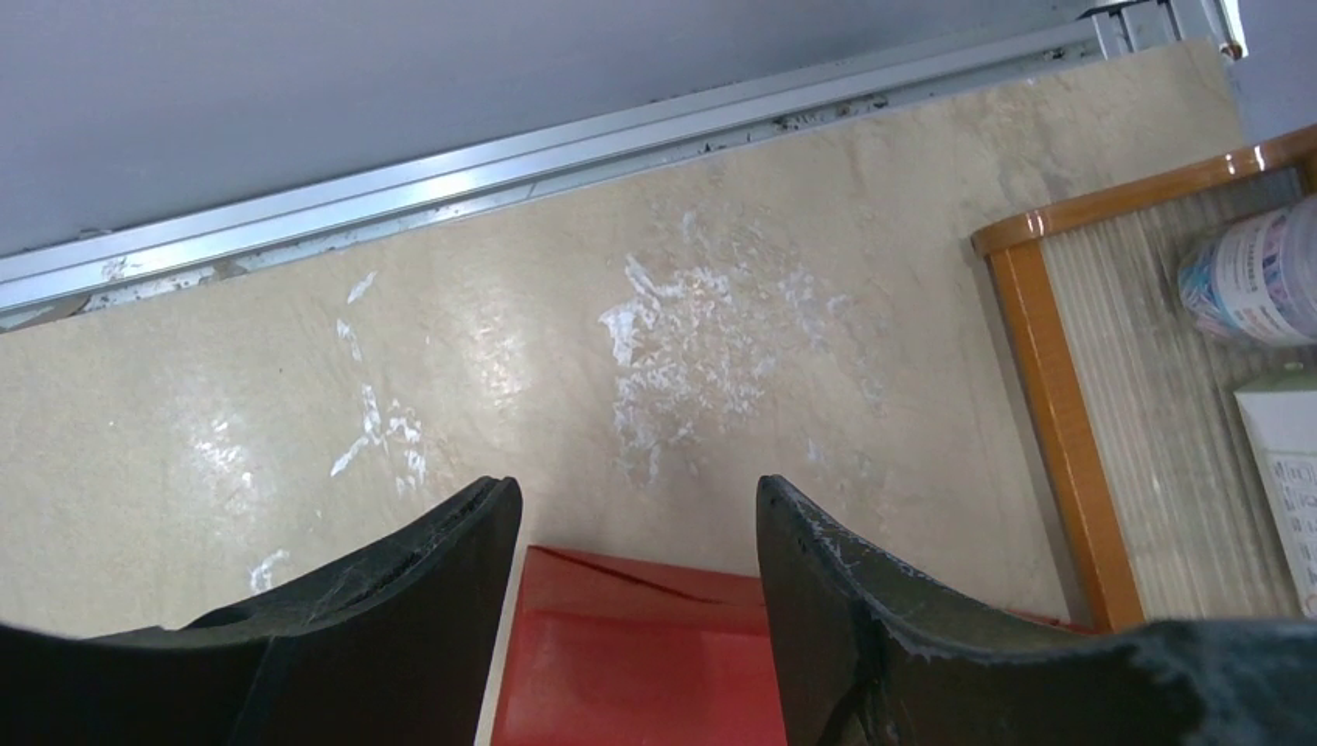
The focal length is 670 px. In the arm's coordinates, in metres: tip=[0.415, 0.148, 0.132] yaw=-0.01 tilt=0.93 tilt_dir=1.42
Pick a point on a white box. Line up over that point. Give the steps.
White box: pixel (1277, 400)
Going straight down, the gripper lands at: (590, 462)
Error right in the picture ≈ 0.280 m
Error up in the picture ≈ 0.026 m
Picture right, in the arm's axes = (cos(yaw), sin(yaw)) = (cos(-0.01), sin(-0.01)) = (1.000, -0.010)
Picture up, in the arm's axes = (-sin(yaw), cos(yaw)) = (0.010, 1.000)
Move = error right × picture right + error up × picture up = 0.280 × (1.000, -0.010) + 0.026 × (0.010, 1.000) = (0.280, 0.023) m
Target = tip + move = (0.415, 0.148) + (0.280, 0.023) = (0.695, 0.171) m
Length of the move = √(0.280² + 0.023²) = 0.281 m
Lined up already (within 0.02 m)? 0.281 ≥ 0.02, so no
